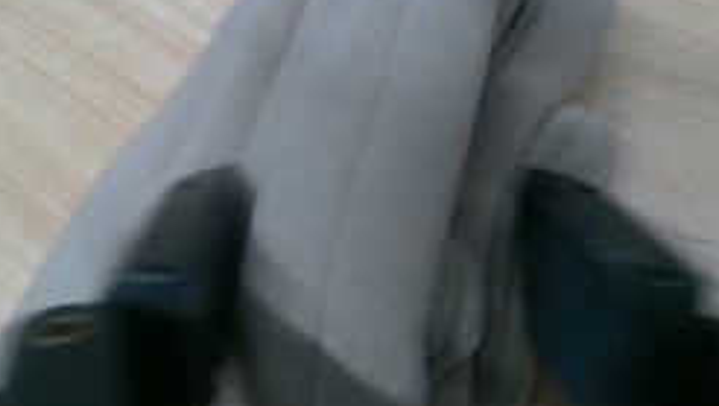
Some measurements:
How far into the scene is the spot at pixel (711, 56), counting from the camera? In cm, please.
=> Roughly 12.4 centimetres from the viewpoint.
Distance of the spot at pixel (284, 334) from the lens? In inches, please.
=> The depth is 3.2 inches.
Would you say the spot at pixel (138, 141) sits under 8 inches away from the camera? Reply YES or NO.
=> YES.
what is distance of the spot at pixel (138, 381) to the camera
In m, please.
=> Estimated at 0.070 metres.
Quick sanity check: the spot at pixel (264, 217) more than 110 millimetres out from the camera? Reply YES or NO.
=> NO.
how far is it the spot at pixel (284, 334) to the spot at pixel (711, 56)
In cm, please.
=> Just about 9.7 centimetres.
